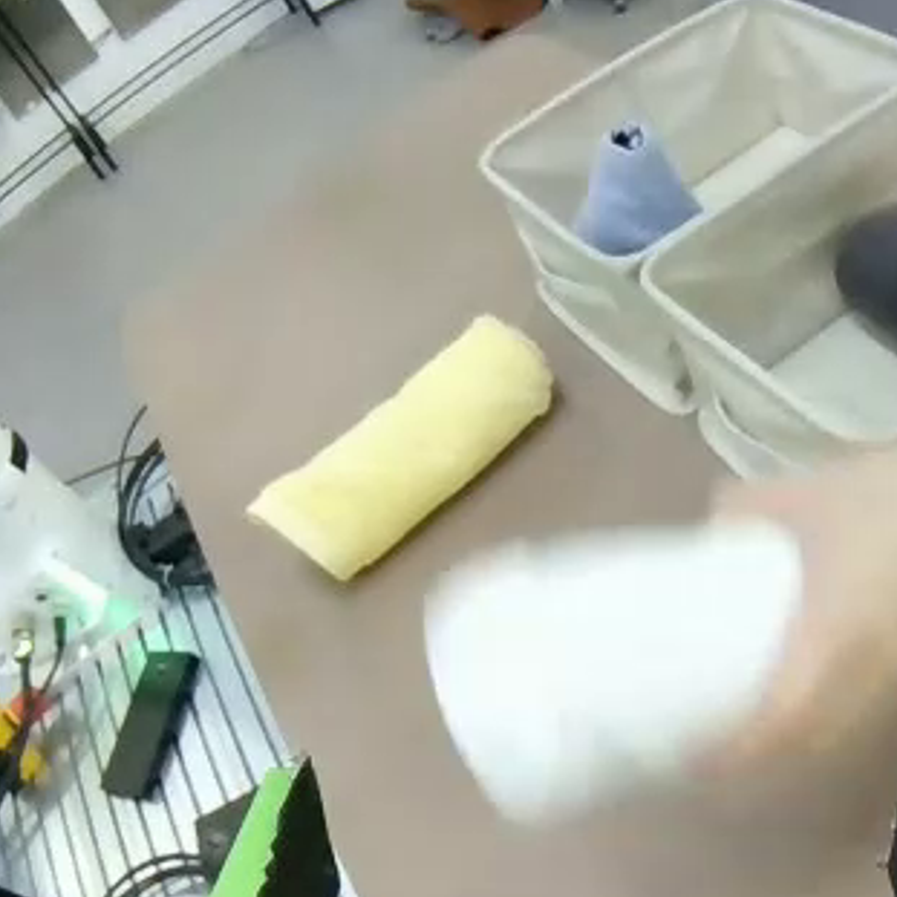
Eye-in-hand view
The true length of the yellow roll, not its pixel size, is 0.215 m.
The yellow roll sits 0.701 m from the camera.
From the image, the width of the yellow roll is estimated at 0.082 m.
